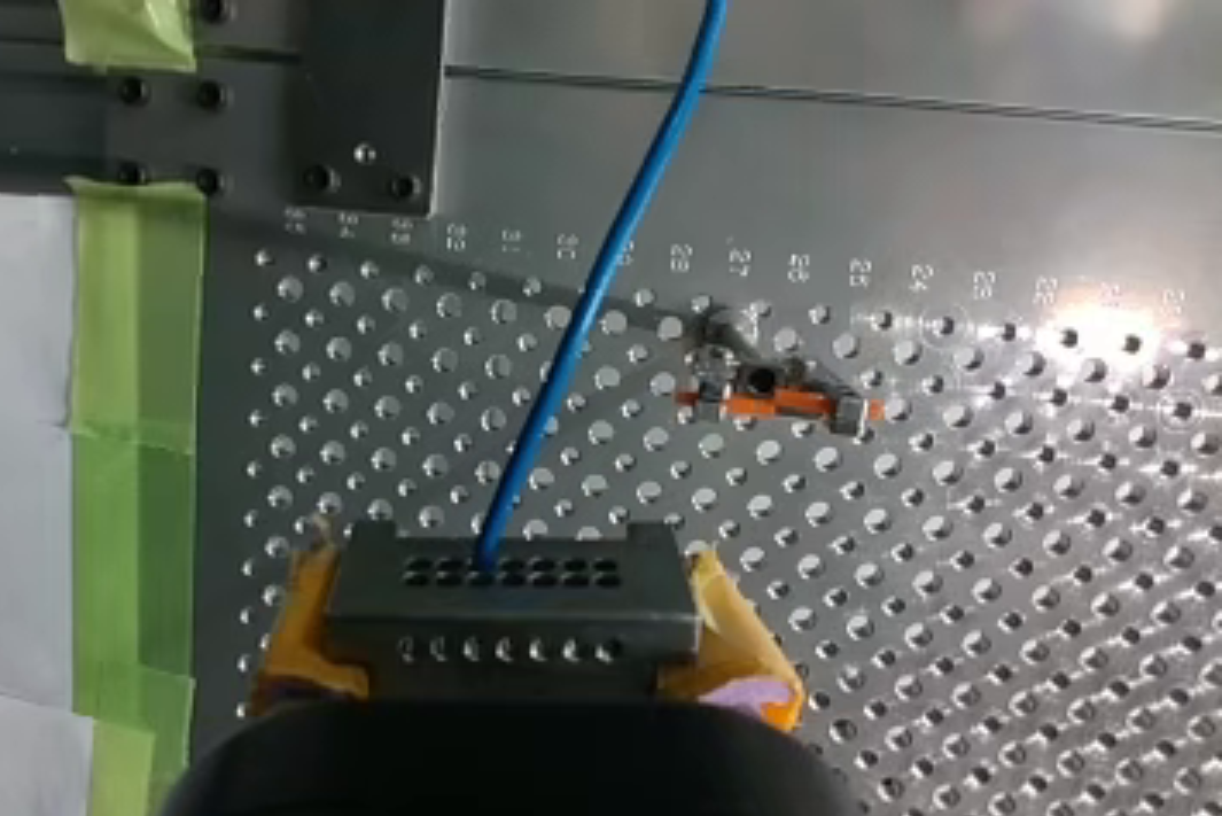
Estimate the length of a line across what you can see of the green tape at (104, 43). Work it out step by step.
Actual size ≈ 4.7 cm
Opposite edges: (67, 36), (191, 36)
Size in pixels = 191 - 67 = 124 px
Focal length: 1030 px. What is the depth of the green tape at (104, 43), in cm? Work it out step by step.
Distance = focal length · actual size / size in pixels = 1030 · 4.7 / 124 = 39.0 cm
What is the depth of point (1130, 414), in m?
0.350
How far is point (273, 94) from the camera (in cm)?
37.0
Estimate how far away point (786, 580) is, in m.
0.377
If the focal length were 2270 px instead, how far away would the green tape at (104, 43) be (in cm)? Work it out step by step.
Distance = focal length · actual size / size in pixels = 2270 · 4.7 / 124 = 86.0 cm
